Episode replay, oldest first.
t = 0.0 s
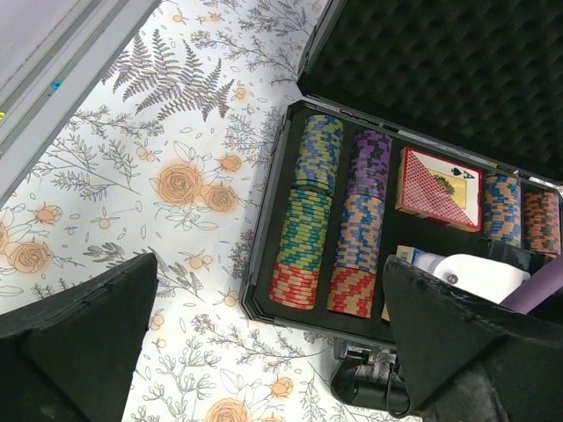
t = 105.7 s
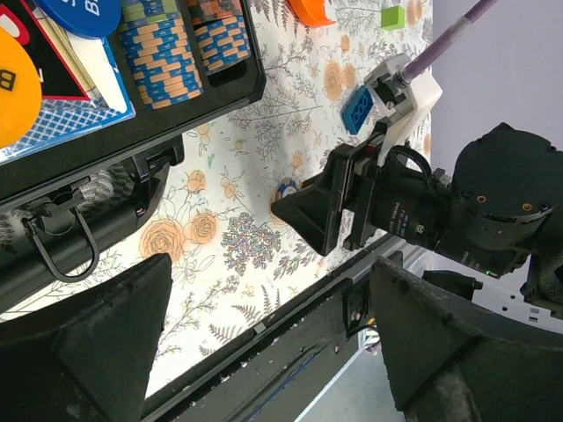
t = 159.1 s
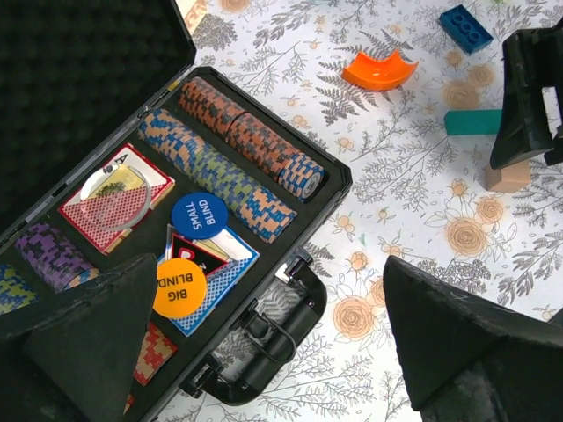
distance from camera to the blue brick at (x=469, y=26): 47.2 cm
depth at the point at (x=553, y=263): 38.8 cm
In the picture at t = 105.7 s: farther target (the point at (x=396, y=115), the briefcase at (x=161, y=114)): the point at (x=396, y=115)
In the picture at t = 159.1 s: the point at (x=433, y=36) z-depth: 48.1 cm
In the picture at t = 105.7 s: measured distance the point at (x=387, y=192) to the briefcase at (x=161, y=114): 18.0 cm
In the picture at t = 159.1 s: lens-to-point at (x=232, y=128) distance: 36.4 cm
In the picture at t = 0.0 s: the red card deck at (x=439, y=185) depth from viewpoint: 37.5 cm
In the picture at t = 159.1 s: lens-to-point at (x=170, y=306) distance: 30.1 cm
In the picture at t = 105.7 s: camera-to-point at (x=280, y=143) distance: 38.6 cm
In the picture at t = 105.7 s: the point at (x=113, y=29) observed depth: 17.2 cm
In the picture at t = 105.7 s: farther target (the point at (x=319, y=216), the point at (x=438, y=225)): the point at (x=319, y=216)
